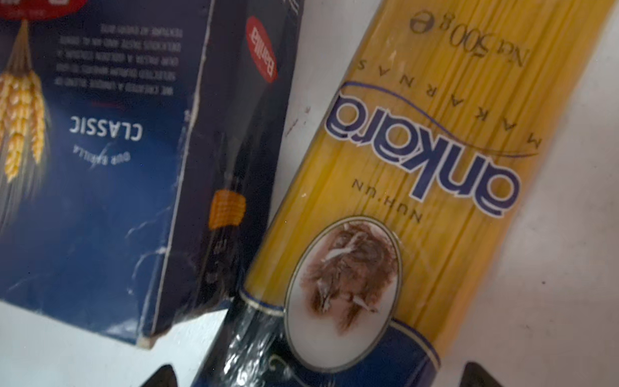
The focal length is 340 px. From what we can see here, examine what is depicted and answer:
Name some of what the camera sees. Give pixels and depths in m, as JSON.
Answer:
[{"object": "dark-blue ankara bag", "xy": [450, 99], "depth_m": 0.127}, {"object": "wide Barilla box", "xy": [86, 125], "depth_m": 0.110}]

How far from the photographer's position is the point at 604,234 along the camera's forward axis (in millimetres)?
126

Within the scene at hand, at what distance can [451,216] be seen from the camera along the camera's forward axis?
0.404 ft

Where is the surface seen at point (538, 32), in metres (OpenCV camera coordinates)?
(0.087, -0.057, 0.125)

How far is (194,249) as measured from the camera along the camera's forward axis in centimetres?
10.7

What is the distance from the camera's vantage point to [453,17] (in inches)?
5.15

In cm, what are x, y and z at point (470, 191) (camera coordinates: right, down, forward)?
(5.9, -0.1, 12.3)

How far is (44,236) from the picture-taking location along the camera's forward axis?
0.11 meters

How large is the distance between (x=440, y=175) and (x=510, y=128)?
30mm

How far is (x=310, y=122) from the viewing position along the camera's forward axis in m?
0.16

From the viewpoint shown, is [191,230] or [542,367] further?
[542,367]

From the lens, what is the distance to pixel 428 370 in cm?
12.0

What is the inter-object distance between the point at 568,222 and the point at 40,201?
7.50 inches

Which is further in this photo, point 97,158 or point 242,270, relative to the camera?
point 242,270

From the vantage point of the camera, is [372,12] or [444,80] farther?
[372,12]

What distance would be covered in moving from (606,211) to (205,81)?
0.15 metres

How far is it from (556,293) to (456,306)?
0.139 feet

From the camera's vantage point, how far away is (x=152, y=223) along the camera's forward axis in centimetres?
10.0
